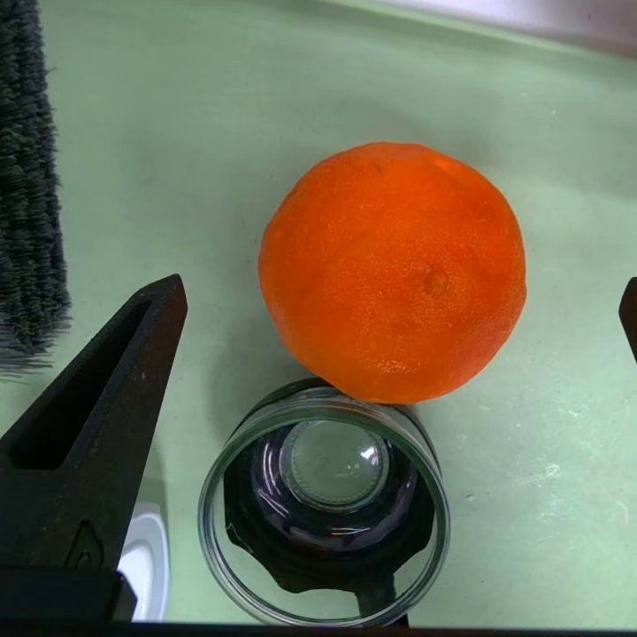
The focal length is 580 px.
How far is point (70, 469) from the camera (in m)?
0.072
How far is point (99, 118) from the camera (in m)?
0.200
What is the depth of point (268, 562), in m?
0.197
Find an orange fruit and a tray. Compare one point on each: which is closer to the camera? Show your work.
Orange fruit: pixel (392, 246), depth ~ 13.3 cm
Tray: pixel (215, 91), depth ~ 19.5 cm
Depths: 13.3 < 19.5
Closer to the camera: orange fruit
